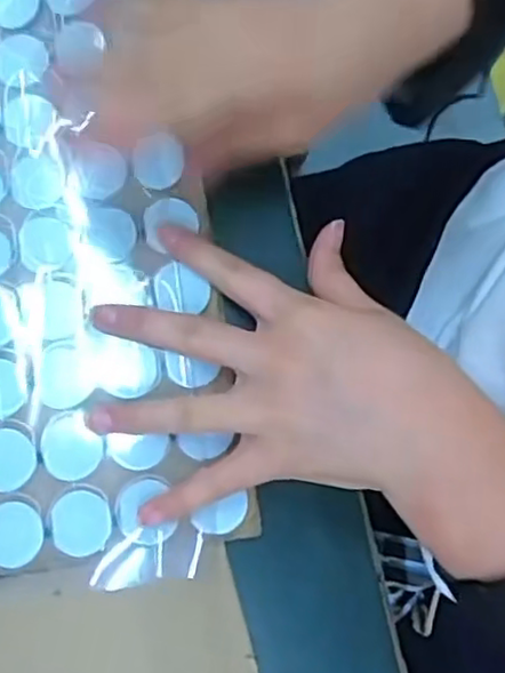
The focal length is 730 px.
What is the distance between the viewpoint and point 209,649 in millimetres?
297

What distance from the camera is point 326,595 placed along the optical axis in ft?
1.01

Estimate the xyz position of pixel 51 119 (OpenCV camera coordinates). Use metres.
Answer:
(-0.090, -0.097, 0.312)

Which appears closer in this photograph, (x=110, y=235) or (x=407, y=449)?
(x=407, y=449)

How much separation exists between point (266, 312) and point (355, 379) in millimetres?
44

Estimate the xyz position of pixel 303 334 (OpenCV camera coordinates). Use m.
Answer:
(0.018, -0.002, 0.281)

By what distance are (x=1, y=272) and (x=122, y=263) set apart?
0.171ft

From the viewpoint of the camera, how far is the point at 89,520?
295mm

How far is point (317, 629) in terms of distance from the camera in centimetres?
30.4

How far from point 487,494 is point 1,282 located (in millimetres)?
206

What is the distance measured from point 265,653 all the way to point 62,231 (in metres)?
0.19

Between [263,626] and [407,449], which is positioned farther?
[263,626]

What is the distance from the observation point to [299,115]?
0.28 metres

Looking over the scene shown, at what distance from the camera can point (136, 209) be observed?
1.031 ft

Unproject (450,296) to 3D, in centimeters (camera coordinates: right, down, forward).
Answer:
(9.6, -2.1, 37.5)

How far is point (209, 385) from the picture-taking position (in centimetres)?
30.6

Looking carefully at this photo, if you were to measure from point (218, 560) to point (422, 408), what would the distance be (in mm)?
103

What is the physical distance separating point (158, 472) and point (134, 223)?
0.349 ft

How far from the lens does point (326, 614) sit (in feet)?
1.00

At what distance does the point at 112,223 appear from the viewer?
1.025 ft
